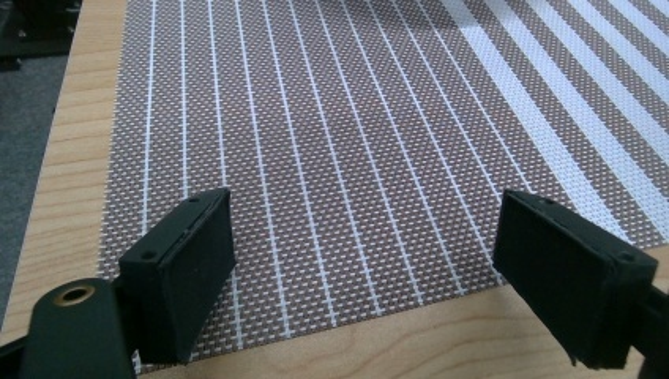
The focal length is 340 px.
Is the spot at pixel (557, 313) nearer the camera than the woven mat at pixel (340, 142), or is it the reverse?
The spot at pixel (557, 313)
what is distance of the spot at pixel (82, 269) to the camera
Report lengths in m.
0.101 meters
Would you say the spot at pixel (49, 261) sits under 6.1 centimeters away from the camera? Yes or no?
No
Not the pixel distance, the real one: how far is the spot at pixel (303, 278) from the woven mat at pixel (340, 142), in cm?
5.2 centimeters
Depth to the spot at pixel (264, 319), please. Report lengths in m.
0.096 meters
